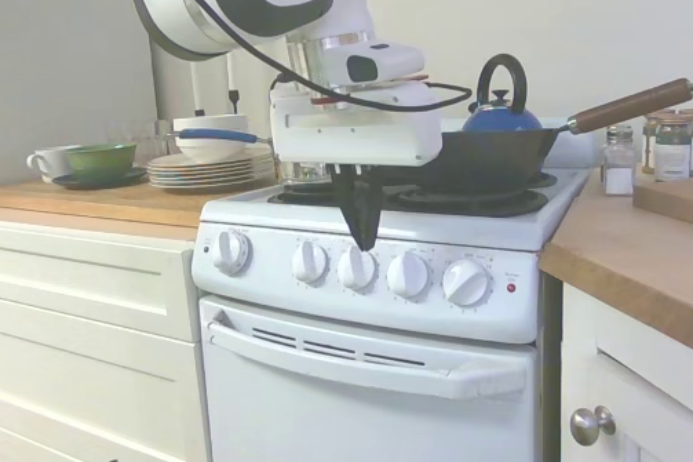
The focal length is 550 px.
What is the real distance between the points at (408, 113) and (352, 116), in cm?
7.2
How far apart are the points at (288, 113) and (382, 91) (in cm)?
14.0
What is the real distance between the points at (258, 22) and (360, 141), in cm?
15.4
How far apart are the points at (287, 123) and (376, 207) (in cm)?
13.1
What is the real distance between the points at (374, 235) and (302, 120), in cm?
14.2
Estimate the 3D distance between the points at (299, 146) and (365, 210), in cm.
9.9
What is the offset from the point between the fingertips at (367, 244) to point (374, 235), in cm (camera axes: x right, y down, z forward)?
0.7, -1.1, -0.7
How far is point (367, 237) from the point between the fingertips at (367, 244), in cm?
1.9
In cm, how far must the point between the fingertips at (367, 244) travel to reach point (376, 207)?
4.4
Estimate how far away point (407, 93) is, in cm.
48.0
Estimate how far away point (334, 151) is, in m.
0.55
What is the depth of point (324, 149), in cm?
55.8
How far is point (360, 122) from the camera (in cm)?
52.1
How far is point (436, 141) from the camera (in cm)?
50.0
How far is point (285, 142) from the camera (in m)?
0.59
